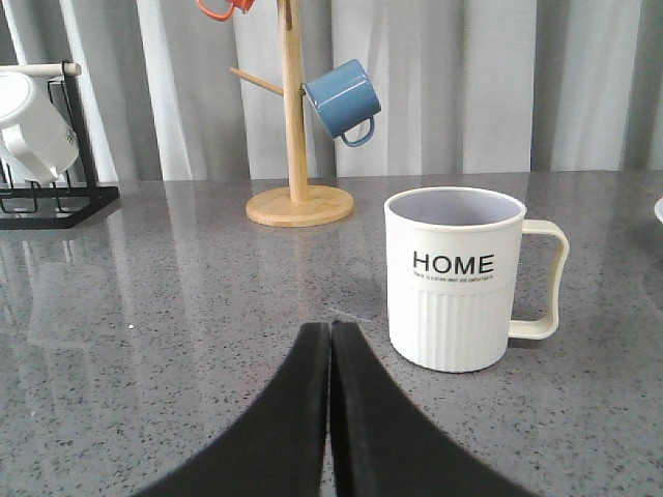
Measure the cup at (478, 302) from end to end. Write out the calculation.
Actual size ≈ 11.7 cm
Edges: (475, 188), (480, 368)
Apparent size = sqrt((480 - 475)^2 + (368 - 188)^2) = 180 px
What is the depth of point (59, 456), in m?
0.27
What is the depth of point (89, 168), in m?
0.65
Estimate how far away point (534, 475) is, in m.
0.24
